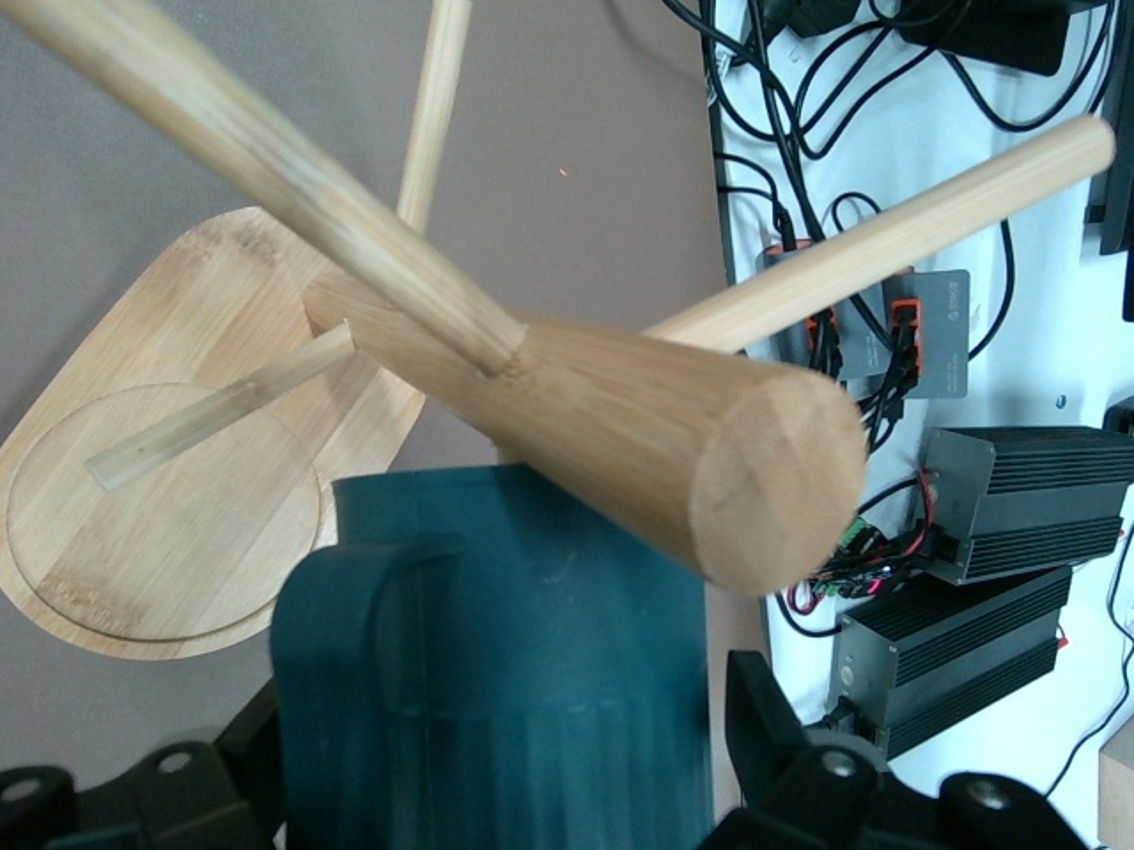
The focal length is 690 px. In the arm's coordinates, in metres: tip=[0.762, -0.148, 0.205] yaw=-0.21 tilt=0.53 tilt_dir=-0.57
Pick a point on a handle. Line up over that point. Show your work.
Handle: pixel (124, 43)
Where the gripper would land: (352, 469)
Gap right in the image ≈ -0.060 m
Gap up in the image ≈ 0.124 m
Image right, in the arm's axes = (cos(yaw), sin(yaw)) = (cos(-0.21), sin(-0.21)) = (0.978, -0.208)
Image up, in the arm's axes = (-sin(yaw), cos(yaw)) = (0.208, 0.978)
Move = gap right × image right + gap up × image up = -0.060 × (0.978, -0.208) + 0.124 × (0.208, 0.978) = (-0.033, 0.134) m
Target = tip + move = (0.762, -0.148) + (-0.033, 0.134) = (0.729, -0.014) m
Distance to move = √((-0.033)² + 0.134²) = 0.138 m
Lined up to begin with (within 0.02 m)? 0.138 ≥ 0.02, so no
